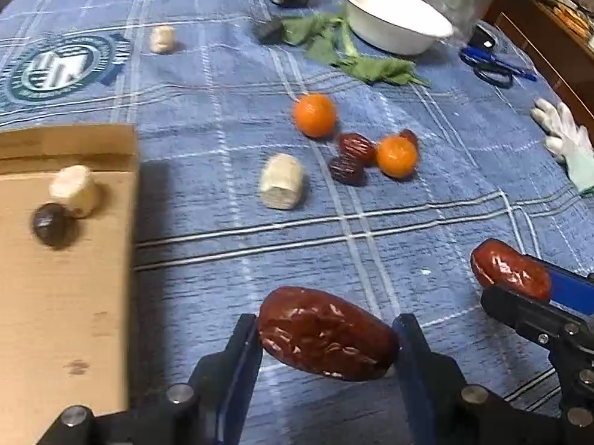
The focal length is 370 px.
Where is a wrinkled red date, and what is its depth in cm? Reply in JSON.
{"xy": [308, 329], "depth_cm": 10.3}
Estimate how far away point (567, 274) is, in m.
0.166
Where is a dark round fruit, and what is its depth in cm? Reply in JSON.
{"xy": [49, 222], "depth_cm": 16.6}
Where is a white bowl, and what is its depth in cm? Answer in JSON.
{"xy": [389, 30], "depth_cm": 36.2}
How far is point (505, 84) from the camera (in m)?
0.446
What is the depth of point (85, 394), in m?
0.140
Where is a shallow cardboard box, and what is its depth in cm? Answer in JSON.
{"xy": [33, 302], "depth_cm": 15.5}
